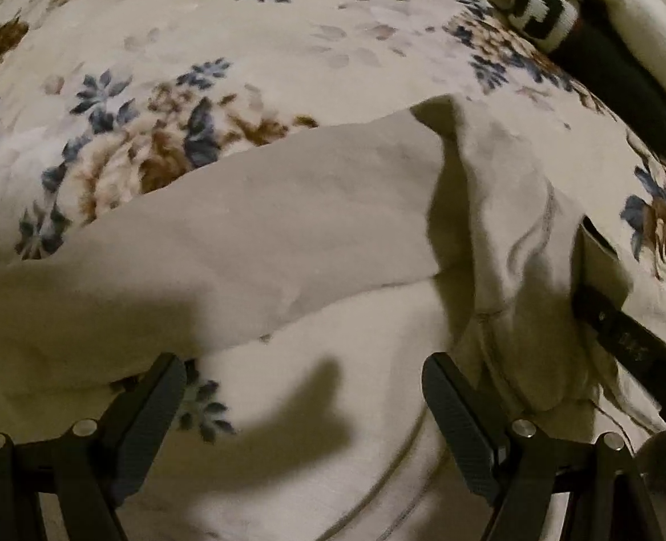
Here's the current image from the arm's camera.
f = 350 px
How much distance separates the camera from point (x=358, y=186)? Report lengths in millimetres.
approx. 181 mm
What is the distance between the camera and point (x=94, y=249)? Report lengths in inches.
approx. 5.9 in
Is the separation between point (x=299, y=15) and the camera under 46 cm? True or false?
true
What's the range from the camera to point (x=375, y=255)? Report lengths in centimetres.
approx. 17.6 cm
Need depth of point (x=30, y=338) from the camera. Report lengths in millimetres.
approx. 134 mm
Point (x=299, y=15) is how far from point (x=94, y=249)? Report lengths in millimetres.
approx. 238 mm
